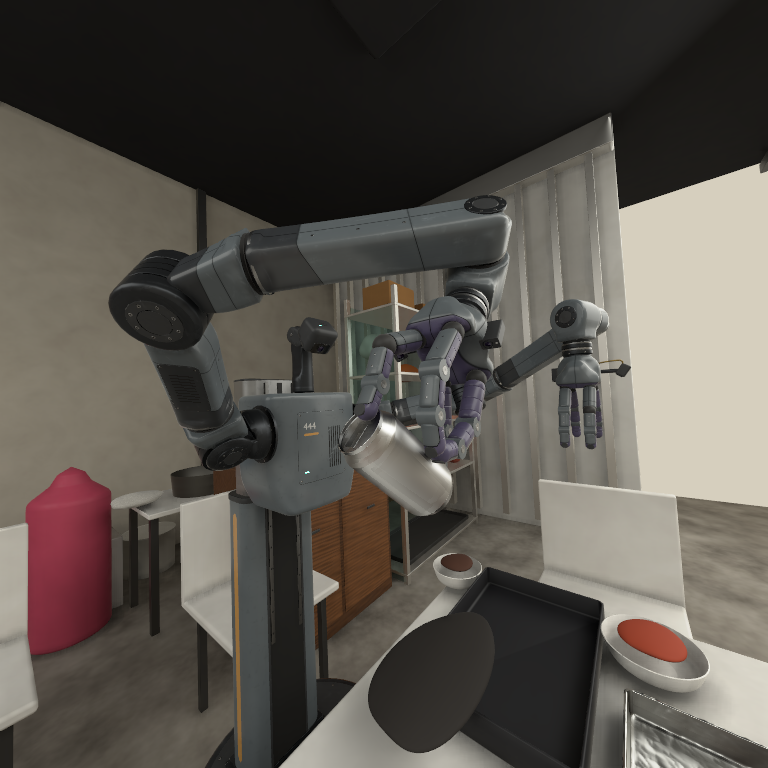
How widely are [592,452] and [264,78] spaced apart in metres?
3.839

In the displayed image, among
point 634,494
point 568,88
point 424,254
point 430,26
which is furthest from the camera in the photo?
point 568,88

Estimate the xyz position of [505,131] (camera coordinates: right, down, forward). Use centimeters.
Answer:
(105.4, -219.0, 269.5)

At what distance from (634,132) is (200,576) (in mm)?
4551

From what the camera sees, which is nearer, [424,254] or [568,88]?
[424,254]

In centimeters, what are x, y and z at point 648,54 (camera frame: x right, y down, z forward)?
(180.5, -224.9, 212.1)

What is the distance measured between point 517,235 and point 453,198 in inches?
35.19

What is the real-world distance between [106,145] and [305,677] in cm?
401.6

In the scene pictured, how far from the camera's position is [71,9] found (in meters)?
1.750

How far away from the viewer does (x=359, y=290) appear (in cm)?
443.9

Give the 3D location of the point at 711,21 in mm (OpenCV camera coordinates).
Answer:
(2049, -2268, 1944)

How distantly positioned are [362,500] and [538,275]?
261.5 centimetres

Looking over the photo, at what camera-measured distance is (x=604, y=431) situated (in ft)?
8.439

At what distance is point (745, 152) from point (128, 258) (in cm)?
596.7

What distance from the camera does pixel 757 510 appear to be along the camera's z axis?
122.56 inches

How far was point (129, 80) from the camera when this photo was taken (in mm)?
2142

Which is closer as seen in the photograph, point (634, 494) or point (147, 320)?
point (147, 320)

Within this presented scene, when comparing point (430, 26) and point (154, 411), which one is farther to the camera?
point (154, 411)

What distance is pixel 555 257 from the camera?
280.5 cm

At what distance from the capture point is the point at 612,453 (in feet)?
8.323

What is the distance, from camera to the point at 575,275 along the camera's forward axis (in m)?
2.794

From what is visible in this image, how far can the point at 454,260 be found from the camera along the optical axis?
377 millimetres

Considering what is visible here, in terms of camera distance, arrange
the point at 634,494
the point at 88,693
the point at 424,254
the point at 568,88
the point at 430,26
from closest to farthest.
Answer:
the point at 424,254 < the point at 634,494 < the point at 88,693 < the point at 430,26 < the point at 568,88
